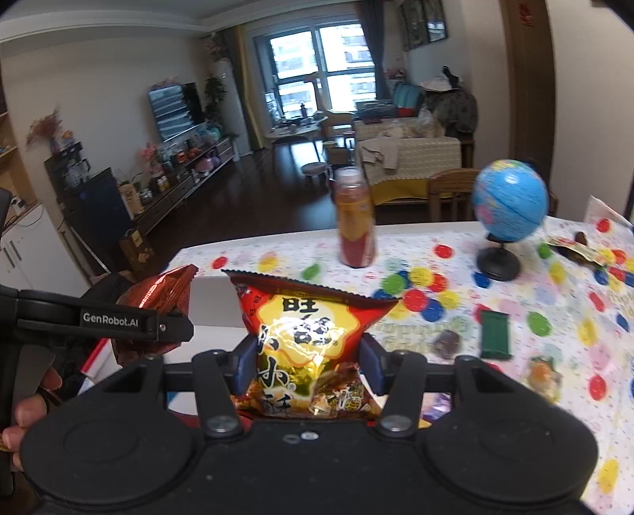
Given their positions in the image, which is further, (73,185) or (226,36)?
(226,36)

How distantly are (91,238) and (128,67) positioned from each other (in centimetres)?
206.7

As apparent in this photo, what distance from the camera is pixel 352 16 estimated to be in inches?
132.03

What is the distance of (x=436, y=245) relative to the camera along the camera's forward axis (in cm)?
58.0

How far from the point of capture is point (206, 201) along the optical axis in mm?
3232

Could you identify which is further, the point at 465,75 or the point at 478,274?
the point at 465,75

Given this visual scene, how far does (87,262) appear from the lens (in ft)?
6.630

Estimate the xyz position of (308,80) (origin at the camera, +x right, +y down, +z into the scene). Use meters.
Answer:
(-0.051, -3.076, 4.108)

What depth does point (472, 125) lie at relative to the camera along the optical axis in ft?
5.440

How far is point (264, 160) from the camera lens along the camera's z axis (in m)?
4.141

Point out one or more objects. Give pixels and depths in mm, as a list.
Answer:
- balloon-print tablecloth [555, 293]: 395 mm
- juice bottle [354, 218]: 508 mm
- globe [508, 202]: 367 mm
- red-and-yellow snack bag [309, 337]: 136 mm

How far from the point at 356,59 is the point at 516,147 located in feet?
11.188

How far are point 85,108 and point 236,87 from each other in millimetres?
2801

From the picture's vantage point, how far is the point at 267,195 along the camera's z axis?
3.007 m

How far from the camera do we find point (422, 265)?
21.25 inches

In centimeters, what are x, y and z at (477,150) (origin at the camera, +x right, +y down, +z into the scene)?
(122.5, -87.7, 179.8)

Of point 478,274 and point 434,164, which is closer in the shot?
point 478,274

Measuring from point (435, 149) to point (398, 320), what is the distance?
172.6 cm
